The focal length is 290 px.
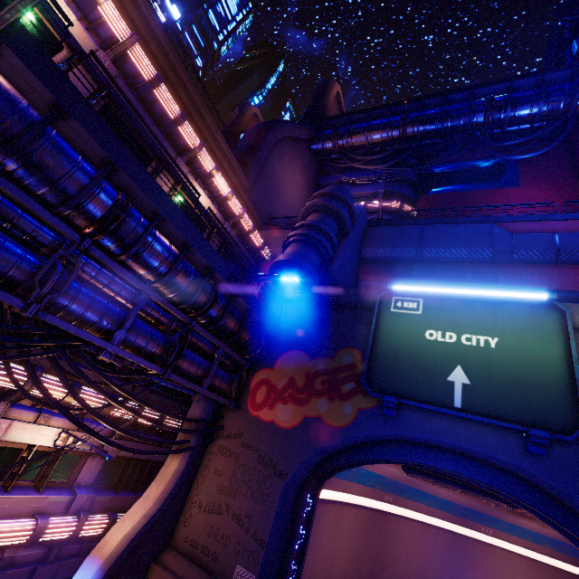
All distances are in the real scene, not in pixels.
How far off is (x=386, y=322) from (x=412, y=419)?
4.48 m

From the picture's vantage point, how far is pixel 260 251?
76.5 ft

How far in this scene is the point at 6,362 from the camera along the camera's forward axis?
27.3 ft

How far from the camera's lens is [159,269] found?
33.3 ft

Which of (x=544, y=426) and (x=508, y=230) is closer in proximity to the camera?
(x=544, y=426)

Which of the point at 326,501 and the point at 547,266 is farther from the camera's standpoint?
the point at 326,501

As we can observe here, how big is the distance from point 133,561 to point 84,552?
352 cm

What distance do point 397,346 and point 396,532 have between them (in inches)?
937

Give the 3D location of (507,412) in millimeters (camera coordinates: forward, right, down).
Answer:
(10922, 8243, 4625)

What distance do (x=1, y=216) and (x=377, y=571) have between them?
33.7m

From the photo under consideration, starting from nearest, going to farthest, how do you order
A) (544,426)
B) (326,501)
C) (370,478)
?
(544,426) → (326,501) → (370,478)

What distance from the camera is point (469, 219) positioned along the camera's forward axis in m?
19.2

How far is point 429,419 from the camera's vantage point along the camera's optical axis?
12234mm

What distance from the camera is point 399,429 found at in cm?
1243

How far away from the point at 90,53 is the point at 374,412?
1580cm

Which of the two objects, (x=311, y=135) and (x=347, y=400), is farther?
(x=311, y=135)

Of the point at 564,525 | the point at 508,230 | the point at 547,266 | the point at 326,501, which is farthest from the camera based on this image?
the point at 326,501

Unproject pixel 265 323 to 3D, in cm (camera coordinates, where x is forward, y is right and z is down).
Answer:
(1576, -130, 185)

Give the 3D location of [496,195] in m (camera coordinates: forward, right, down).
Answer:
(29.62, 21.15, -9.58)

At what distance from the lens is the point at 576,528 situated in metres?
10.9

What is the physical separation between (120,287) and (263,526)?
11.4 meters

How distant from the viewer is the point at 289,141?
108 ft

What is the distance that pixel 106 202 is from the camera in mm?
8289
